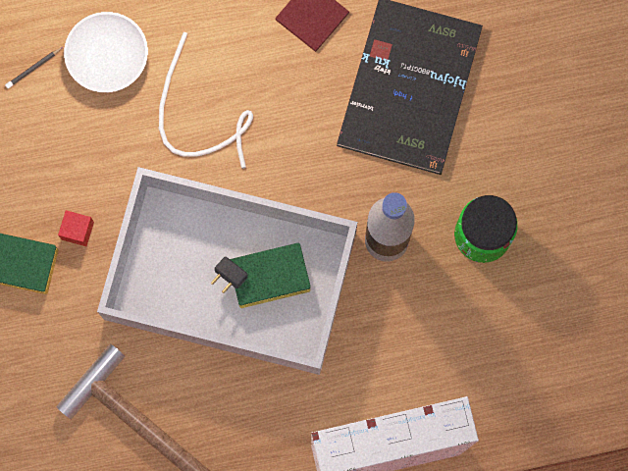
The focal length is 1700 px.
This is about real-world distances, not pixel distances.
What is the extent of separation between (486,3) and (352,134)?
0.885ft

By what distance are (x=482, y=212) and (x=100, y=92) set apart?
556 mm

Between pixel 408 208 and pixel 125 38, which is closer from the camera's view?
pixel 408 208

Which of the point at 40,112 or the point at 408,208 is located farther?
the point at 40,112

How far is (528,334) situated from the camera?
7.520 ft

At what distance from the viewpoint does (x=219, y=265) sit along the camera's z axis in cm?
226.0

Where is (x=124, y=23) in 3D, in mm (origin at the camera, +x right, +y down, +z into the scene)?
(-262, -293, 2351)

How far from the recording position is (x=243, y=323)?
2292 mm

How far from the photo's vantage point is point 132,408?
2251 mm

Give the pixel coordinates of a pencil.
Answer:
(31, 68)

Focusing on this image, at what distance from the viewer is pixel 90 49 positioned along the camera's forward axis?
7.754ft

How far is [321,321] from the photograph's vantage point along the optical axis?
229.2cm

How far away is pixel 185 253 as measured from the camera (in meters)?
2.310

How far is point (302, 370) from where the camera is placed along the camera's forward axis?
2281mm

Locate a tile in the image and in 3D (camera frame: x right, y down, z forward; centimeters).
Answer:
(312, 20), at (-0.2, -29.9, 236.6)

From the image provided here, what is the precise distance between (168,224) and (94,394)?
0.827ft

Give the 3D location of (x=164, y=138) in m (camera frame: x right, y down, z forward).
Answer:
(-0.205, -0.133, 2.337)

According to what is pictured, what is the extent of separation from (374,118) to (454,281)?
24.9cm
